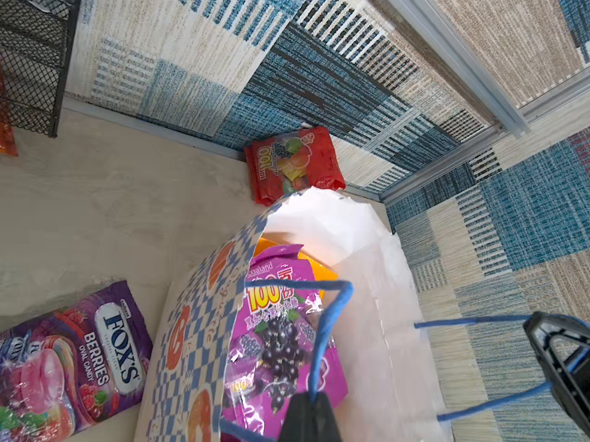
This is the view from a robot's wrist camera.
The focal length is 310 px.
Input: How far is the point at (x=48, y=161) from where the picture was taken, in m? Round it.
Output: 0.42 m
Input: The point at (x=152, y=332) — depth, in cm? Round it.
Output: 41 cm
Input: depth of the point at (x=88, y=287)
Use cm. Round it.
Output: 39 cm
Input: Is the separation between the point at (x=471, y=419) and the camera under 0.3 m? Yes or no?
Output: no
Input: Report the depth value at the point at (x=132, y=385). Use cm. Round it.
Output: 36 cm
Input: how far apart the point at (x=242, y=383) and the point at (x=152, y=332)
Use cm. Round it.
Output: 20 cm
